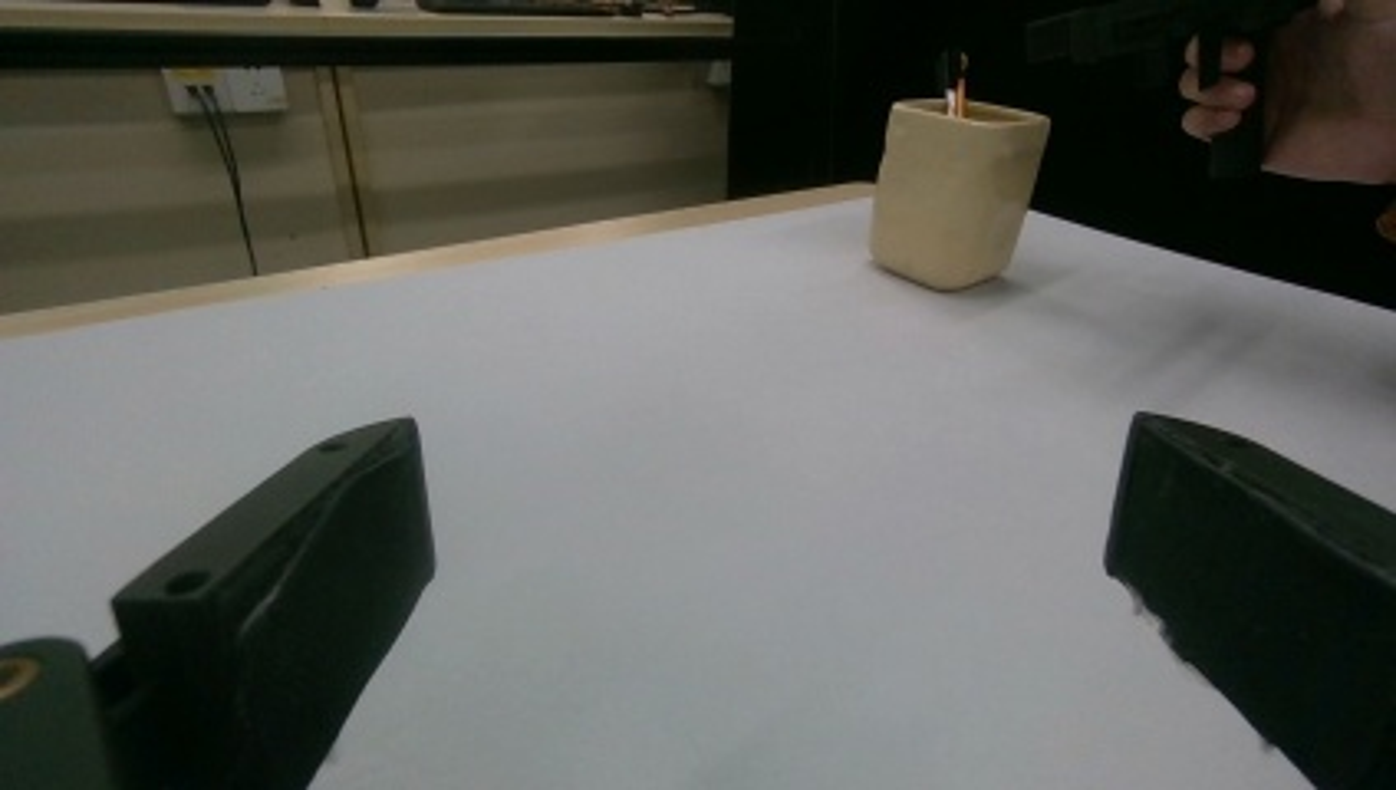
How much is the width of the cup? 10.1 centimeters.
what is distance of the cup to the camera 44.3 centimeters.
